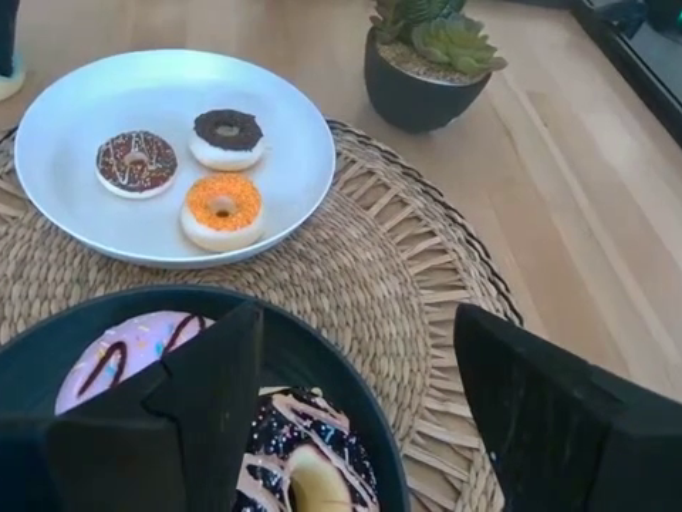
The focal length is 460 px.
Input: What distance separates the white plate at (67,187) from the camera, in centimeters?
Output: Roughly 26.7 centimeters.
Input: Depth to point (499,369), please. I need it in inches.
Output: Roughly 3.4 inches.
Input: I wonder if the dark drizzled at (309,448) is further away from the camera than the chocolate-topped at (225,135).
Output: Nope.
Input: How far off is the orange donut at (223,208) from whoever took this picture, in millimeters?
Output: Roughly 272 millimeters.
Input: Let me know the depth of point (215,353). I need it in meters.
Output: Roughly 0.077 meters.
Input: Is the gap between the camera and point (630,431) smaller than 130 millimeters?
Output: Yep.
